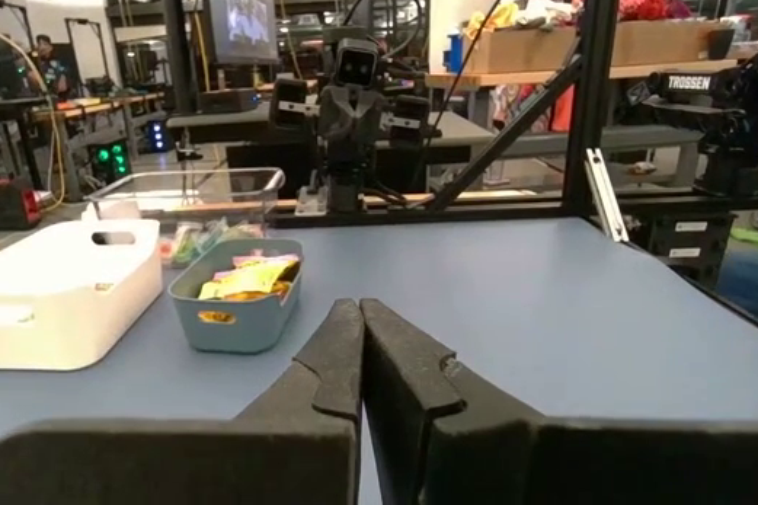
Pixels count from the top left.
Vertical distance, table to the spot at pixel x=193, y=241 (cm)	2
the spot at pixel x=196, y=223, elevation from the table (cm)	5
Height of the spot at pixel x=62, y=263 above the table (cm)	4
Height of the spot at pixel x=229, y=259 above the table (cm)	4
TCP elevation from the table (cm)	18
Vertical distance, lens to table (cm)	24
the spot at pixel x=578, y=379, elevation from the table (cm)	0
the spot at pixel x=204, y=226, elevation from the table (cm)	4
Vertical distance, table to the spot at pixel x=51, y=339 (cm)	3
